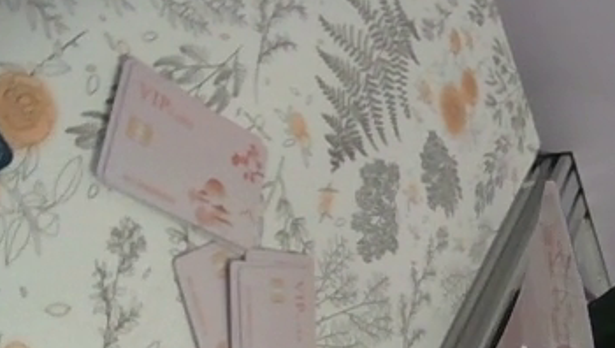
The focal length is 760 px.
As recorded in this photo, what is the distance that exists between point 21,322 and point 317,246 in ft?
0.564

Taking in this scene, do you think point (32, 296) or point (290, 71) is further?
point (290, 71)

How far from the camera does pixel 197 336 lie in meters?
0.336

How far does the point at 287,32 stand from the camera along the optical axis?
0.419 meters

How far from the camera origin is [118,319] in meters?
0.308

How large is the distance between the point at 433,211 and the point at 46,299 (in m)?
0.297

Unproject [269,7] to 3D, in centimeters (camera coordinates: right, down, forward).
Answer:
(-1.8, -8.6, 40.9)

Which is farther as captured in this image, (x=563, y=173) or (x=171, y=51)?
(x=563, y=173)

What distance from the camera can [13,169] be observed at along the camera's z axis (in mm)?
283

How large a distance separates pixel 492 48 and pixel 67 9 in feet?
1.373

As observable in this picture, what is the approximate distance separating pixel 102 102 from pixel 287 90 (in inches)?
4.67

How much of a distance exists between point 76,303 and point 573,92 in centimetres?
57.4

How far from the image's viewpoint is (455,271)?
1.771 feet

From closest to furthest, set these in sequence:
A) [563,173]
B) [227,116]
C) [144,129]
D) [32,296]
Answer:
[32,296] → [144,129] → [227,116] → [563,173]

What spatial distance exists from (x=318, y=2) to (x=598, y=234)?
1.649 feet

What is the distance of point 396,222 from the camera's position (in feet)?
1.585

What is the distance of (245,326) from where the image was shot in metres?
0.356

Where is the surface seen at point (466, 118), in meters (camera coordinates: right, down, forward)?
(0.124, -0.043, 0.583)

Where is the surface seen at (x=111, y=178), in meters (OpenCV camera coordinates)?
(-0.075, 0.002, 0.311)

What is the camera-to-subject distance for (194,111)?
0.350 metres

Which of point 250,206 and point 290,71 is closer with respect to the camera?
point 250,206

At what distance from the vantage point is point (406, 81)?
1.691 ft

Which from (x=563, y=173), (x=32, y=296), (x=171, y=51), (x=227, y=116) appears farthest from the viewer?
(x=563, y=173)
